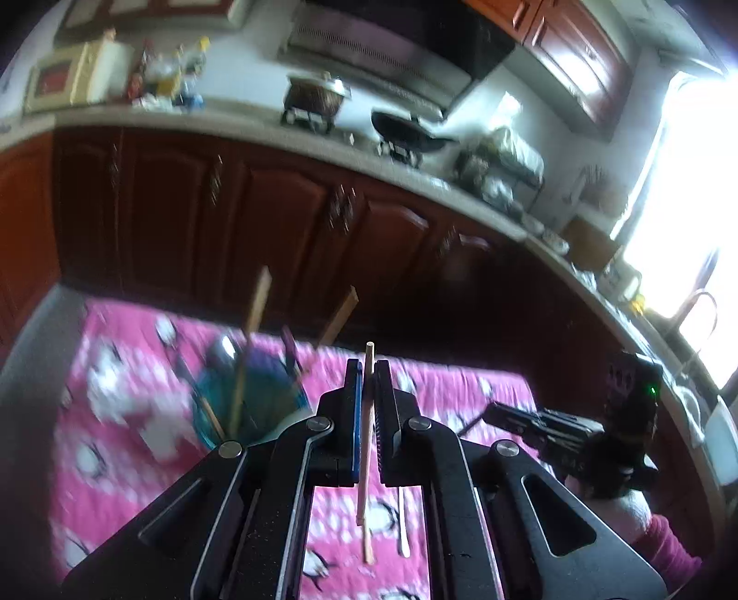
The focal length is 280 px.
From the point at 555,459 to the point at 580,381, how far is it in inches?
34.79

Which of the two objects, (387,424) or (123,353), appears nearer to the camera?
(387,424)

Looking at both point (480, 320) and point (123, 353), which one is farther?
point (480, 320)

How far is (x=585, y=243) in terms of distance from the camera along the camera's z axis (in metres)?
1.23

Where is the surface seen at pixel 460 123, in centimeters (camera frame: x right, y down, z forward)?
(51.1, -95.3, 124.6)

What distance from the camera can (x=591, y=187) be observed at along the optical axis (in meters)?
1.22

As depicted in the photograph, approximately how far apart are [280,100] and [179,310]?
1044 mm

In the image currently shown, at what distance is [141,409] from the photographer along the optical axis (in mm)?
257

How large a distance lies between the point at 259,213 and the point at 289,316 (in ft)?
1.50

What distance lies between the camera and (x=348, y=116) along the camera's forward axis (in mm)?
1158

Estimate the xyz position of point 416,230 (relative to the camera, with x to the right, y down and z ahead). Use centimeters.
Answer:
(19.0, -26.1, 100.6)

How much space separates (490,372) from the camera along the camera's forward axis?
555 mm

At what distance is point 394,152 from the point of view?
1076 mm

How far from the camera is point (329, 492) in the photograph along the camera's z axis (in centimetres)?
30.9

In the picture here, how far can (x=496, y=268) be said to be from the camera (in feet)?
3.93

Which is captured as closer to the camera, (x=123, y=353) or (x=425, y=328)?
(x=123, y=353)

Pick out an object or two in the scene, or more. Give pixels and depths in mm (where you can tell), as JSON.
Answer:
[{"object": "pink penguin cloth", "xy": [129, 397], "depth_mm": 256}, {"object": "wooden chopstick", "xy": [366, 462]}]

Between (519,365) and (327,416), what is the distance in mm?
1154
